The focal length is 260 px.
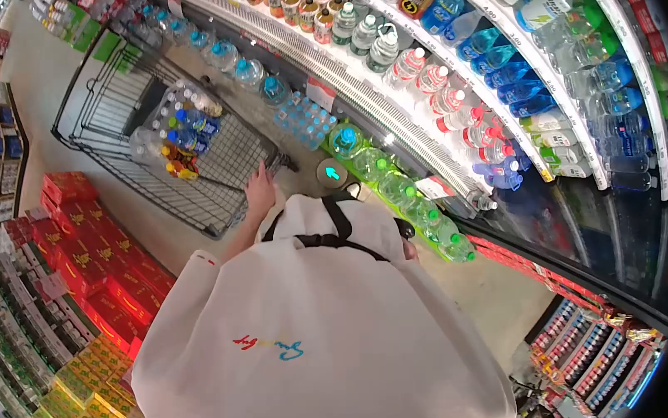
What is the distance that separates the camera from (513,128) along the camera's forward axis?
2.347 feet

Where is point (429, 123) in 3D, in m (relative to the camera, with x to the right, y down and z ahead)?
(0.438, -0.372, 1.052)

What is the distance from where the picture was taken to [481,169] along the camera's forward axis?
1072mm

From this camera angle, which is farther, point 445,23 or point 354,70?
point 354,70

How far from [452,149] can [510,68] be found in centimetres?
55.6

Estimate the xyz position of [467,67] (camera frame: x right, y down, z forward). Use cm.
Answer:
(45.2, -44.5, 65.7)

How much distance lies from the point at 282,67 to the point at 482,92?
0.96 metres

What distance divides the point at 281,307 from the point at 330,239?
227 mm

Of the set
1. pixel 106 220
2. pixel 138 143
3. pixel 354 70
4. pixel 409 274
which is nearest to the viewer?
pixel 409 274

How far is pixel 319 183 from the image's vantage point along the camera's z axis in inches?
58.39

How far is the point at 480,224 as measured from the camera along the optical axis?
1.21 metres

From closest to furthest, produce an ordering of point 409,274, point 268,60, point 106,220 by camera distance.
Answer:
point 409,274
point 268,60
point 106,220

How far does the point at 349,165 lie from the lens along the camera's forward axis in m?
1.40

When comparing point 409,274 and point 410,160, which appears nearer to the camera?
point 409,274

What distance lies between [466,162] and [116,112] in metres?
1.51

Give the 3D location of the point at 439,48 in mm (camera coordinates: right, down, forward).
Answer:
(358, -505, 657)

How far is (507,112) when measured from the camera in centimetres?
70.0

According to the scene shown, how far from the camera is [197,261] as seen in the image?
13.89 inches

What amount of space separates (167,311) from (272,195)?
0.44 m

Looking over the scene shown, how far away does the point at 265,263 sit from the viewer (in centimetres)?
35.1

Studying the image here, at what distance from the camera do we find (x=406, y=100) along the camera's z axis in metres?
1.03

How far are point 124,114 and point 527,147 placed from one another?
60.38 inches

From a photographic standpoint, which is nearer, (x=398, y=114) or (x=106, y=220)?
(x=398, y=114)
